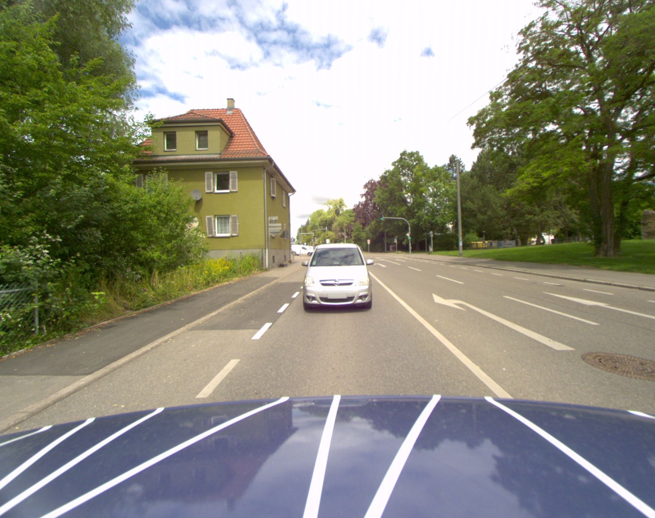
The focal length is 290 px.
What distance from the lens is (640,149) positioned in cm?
1161

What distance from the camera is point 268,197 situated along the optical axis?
19.2m

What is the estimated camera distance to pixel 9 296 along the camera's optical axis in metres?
4.71

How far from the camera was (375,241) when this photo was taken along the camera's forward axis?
69797 millimetres

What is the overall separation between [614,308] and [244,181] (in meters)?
17.7

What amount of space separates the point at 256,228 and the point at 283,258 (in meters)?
6.02

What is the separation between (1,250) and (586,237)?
2448cm

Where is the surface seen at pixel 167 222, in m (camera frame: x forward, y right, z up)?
(10.13, -5.38, 1.26)

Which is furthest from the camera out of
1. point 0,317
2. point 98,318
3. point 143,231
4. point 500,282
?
point 500,282

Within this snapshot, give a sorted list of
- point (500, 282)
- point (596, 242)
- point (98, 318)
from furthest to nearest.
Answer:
point (596, 242), point (500, 282), point (98, 318)

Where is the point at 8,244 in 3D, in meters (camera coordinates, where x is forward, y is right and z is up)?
(4.76, -4.94, 0.23)

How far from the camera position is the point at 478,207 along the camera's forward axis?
42.3m

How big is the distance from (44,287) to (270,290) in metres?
7.08

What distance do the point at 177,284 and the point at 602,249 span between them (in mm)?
22193

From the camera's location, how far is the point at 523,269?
1643 centimetres

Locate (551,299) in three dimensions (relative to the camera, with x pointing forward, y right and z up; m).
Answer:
(8.29, 6.46, -1.16)

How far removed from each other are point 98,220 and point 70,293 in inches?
78.0

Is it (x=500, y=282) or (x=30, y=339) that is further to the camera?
(x=500, y=282)

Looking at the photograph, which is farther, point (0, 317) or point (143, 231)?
point (143, 231)

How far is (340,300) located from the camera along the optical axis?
706cm

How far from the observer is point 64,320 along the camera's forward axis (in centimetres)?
541

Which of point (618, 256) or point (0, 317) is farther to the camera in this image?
point (618, 256)

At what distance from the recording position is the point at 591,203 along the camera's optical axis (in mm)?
17216
